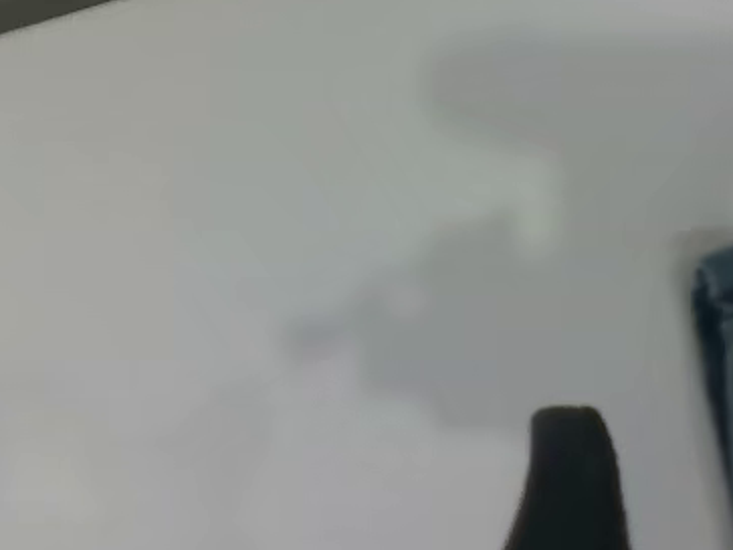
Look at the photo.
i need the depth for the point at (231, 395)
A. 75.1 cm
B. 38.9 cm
B.
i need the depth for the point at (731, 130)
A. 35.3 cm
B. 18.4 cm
A.
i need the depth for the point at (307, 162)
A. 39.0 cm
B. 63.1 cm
A.
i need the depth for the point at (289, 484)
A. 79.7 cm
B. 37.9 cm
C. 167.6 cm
B.
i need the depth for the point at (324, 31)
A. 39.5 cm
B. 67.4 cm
A.
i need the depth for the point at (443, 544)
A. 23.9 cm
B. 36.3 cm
B.
